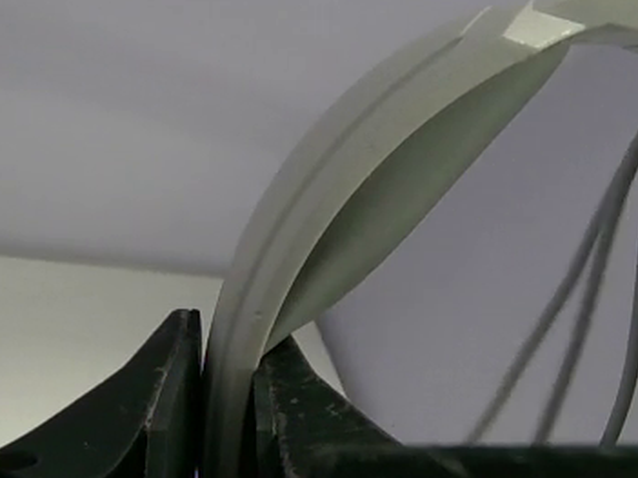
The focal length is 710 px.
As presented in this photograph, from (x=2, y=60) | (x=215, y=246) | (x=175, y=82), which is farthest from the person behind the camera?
(x=215, y=246)

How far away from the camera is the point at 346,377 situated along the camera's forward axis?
1015 mm

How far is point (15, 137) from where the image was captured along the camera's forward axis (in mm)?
596

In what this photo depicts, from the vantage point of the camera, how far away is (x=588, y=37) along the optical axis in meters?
0.12

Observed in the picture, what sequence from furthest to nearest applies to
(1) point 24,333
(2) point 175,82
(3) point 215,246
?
(3) point 215,246, (1) point 24,333, (2) point 175,82

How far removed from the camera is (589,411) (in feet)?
2.65

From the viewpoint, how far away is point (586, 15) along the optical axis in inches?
4.68

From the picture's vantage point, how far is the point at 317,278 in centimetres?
12.2

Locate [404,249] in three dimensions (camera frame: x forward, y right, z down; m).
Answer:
(0.979, 0.113, 0.015)

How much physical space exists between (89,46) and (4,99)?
8.4cm

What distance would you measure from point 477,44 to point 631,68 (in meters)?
0.79

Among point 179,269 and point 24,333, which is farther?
point 179,269

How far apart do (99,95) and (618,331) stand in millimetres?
594

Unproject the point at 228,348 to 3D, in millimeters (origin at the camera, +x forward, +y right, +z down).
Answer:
(112, -15, 17)

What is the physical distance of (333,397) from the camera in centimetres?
9.7

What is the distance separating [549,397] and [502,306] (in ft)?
0.39

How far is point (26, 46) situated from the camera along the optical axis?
20.55 inches

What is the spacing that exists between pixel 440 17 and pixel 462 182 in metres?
0.28

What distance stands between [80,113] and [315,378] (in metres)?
0.56

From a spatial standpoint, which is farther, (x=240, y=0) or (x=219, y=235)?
(x=219, y=235)

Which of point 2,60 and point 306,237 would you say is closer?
point 306,237

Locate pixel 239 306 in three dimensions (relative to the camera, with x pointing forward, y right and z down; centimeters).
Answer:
(11.2, -1.3, 1.1)

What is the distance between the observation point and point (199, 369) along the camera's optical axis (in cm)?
12.6
